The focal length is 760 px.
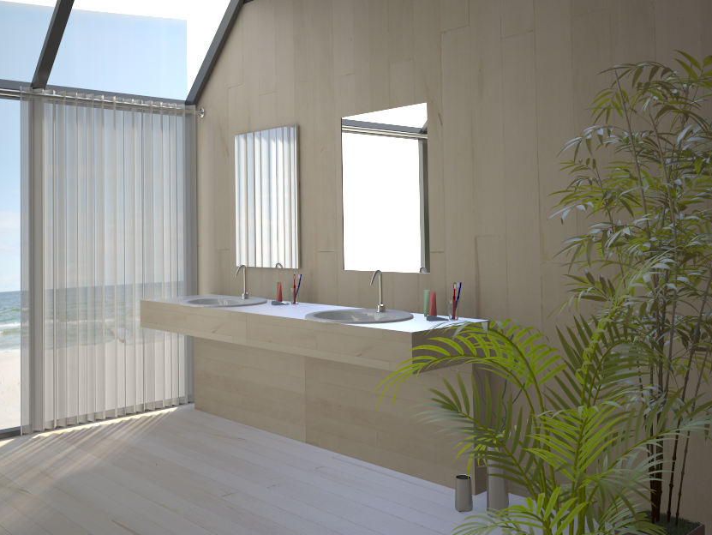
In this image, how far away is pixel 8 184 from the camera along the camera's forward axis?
45.4 feet

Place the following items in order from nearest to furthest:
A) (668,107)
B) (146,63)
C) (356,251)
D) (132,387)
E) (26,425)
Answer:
1. (668,107)
2. (356,251)
3. (26,425)
4. (132,387)
5. (146,63)

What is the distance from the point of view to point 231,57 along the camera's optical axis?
5.04m

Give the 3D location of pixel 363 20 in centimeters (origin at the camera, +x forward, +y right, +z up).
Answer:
(409, 4, 136)

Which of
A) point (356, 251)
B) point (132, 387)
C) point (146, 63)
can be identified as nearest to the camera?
point (356, 251)

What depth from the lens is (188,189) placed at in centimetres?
530

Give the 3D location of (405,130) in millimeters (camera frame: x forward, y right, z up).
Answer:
(3909, 259, 712)

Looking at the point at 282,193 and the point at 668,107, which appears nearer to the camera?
the point at 668,107

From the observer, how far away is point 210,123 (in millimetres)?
5267

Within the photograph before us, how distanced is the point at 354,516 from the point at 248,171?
242cm

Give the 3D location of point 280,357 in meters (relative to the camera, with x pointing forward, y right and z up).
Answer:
(4.55, -0.45, -0.53)

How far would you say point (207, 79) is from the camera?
5.25 meters

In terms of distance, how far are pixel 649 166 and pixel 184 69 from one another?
13.5 metres

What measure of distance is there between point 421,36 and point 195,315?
2.05m

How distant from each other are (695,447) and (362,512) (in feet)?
4.49

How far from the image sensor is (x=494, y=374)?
141 inches

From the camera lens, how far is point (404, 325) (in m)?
3.45

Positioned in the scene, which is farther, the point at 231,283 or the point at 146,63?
the point at 146,63

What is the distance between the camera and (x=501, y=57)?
3.44m

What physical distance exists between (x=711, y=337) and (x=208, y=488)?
93.7 inches

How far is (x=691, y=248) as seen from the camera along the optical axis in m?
2.35

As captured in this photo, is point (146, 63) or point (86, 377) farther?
point (146, 63)

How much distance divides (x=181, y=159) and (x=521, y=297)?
9.22ft
